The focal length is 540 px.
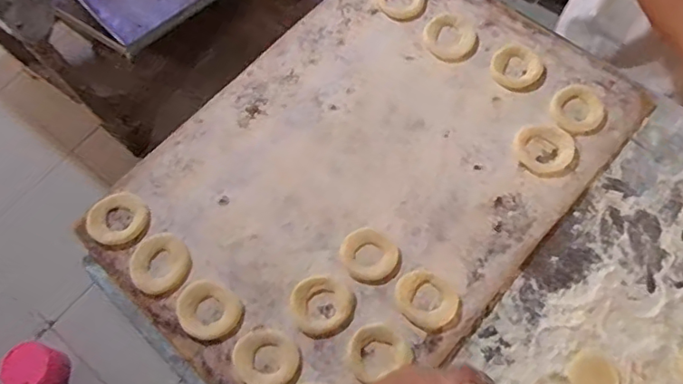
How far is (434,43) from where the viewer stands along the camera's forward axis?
72.2 centimetres

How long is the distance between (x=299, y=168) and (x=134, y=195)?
0.669 ft

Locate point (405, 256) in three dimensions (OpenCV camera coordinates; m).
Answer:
(0.072, 0.073, 0.609)

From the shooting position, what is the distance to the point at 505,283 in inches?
23.58

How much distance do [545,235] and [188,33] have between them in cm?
150.6

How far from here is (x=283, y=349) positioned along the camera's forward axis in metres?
0.576

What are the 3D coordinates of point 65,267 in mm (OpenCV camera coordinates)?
(-852, 234, 1674)

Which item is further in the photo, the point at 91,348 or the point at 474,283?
the point at 91,348

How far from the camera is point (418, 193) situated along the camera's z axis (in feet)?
2.100

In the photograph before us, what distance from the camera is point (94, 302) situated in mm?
1587

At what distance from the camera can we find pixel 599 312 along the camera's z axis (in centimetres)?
57.9

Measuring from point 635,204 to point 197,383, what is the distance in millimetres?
533

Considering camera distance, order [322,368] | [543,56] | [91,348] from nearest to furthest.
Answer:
1. [322,368]
2. [543,56]
3. [91,348]

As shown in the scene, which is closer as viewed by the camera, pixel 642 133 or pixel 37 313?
pixel 642 133

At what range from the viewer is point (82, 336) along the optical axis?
5.093 feet

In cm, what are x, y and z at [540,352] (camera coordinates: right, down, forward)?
(20.9, 16.9, 57.1)

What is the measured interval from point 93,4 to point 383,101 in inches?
52.31

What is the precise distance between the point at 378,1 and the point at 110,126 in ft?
4.378

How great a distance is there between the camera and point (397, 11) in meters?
0.748

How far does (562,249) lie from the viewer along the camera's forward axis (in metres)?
0.611

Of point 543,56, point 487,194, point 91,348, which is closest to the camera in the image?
point 487,194

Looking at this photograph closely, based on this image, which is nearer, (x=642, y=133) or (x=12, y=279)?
(x=642, y=133)

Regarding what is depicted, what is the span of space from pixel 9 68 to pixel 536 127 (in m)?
1.903
